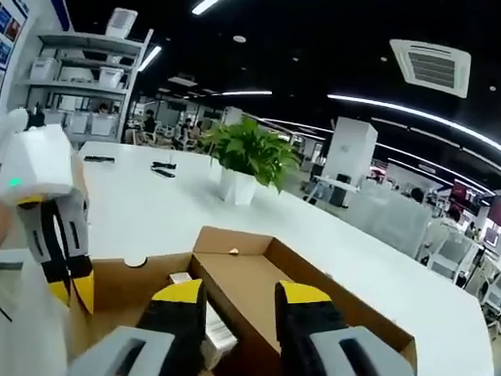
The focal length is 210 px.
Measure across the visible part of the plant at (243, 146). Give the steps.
Real span: about 32.3 cm
Endpoints: (213, 129), (287, 172)
Span in the image = sqrt((287 - 213)^2 + (172 - 129)^2) = 86 px
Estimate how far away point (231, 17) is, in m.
2.087
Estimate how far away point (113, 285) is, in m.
0.192
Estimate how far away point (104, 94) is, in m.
1.776
